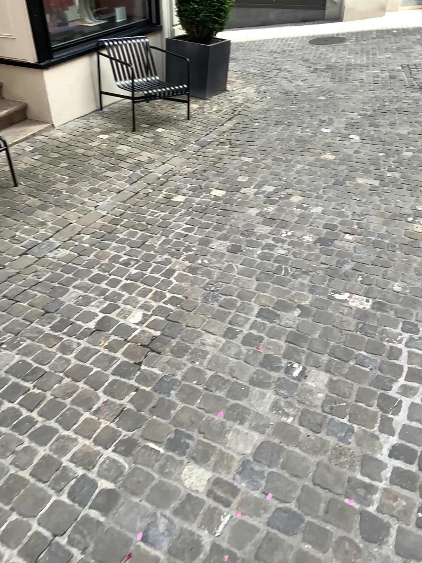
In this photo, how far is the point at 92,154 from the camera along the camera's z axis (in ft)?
14.0

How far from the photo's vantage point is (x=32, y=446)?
1722 millimetres

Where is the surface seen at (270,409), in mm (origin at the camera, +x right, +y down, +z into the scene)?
(237, 525, 1831)

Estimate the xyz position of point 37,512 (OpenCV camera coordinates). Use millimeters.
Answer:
(-562, 770, 1516)

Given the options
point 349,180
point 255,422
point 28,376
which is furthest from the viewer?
point 349,180

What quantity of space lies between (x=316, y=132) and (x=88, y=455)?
4091mm

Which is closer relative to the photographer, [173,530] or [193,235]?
[173,530]

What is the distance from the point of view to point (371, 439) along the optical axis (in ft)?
5.53

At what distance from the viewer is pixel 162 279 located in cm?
263

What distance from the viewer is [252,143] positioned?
15.0 feet

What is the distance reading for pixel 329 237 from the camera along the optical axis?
2943 mm

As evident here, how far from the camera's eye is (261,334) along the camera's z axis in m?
2.20

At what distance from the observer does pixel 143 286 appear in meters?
2.58

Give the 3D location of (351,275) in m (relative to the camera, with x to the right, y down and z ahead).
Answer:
(0.78, 0.00, 2.58)

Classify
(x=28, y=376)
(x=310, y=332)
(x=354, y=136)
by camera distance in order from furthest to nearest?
1. (x=354, y=136)
2. (x=310, y=332)
3. (x=28, y=376)

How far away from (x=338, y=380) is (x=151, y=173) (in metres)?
2.60

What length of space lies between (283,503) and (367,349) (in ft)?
2.78

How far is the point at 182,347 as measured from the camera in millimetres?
2150

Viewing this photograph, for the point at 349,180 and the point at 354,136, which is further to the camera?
the point at 354,136

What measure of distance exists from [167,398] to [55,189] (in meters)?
2.33

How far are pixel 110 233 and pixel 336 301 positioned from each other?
1.56 metres

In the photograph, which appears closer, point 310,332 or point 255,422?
point 255,422

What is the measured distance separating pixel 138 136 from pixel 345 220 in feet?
8.28
